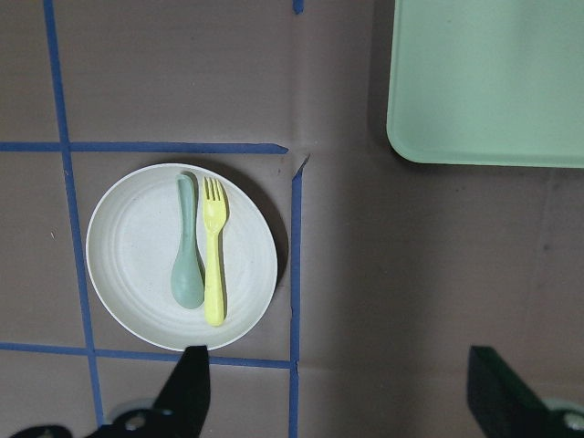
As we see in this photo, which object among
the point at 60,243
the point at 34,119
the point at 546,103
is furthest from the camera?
the point at 60,243

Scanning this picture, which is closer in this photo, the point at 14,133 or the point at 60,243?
the point at 14,133

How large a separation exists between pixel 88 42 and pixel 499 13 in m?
0.38

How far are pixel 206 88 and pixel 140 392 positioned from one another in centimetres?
37.0

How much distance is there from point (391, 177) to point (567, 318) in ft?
0.78

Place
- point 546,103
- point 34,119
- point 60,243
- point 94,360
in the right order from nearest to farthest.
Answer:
point 546,103 → point 34,119 → point 60,243 → point 94,360

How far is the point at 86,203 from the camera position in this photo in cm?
46.0

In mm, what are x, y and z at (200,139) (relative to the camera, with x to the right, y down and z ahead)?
(-100, -80, 428)

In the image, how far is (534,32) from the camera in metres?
0.37

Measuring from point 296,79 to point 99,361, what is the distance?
0.40 m

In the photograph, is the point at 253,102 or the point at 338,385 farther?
the point at 338,385

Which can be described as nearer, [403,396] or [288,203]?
[288,203]

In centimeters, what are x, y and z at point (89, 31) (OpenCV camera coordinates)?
(-20.2, -18.0, 40.8)

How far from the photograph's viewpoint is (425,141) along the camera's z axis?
405mm

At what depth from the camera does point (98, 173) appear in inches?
17.68

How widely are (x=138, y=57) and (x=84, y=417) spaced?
1.449 ft

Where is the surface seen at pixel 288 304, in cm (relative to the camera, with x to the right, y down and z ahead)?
(-1.2, 9.4, 46.8)

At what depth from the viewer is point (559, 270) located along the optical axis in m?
0.43

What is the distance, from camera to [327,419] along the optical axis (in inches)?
19.73

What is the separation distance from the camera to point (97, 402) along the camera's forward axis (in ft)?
1.74

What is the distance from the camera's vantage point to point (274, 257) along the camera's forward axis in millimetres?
434

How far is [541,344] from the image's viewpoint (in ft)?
1.47

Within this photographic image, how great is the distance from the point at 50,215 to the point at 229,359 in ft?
0.84
